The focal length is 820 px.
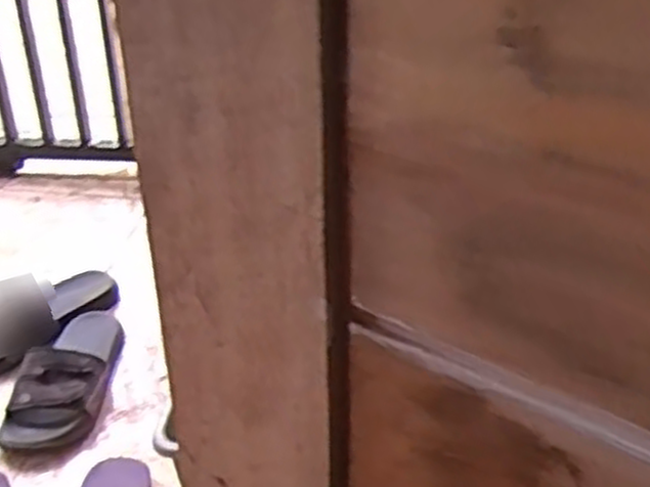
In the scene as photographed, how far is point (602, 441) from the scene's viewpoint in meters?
0.276

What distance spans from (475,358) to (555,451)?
4.3 centimetres

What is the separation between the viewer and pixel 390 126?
0.885 feet

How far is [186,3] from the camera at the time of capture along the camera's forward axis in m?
0.294

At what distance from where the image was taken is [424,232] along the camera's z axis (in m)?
0.283

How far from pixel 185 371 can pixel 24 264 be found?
3.834 ft

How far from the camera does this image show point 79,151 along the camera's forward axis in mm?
1668

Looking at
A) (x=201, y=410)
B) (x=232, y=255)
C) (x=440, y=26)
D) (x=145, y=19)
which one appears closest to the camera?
(x=440, y=26)

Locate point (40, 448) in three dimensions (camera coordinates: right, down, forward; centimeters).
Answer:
(-36.2, 26.1, 104.0)

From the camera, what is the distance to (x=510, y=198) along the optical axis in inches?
9.98

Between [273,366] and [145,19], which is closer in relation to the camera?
[145,19]

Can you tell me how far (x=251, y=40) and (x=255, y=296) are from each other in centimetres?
11.5

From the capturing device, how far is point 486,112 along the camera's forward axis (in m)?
0.244

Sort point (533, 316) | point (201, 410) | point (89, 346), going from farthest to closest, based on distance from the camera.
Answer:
point (89, 346) > point (201, 410) > point (533, 316)

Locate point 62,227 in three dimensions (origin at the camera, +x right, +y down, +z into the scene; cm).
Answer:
(-49.7, -3.0, 154.9)

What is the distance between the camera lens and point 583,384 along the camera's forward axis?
26.9 cm

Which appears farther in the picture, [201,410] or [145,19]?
[201,410]

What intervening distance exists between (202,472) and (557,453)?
0.229m

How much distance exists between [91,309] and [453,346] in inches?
42.12

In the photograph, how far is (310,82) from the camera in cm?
27.7

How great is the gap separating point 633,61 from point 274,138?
0.135m

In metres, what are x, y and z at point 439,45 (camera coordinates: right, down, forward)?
(0.034, -0.059, 0.243)

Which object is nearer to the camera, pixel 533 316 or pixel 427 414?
pixel 533 316
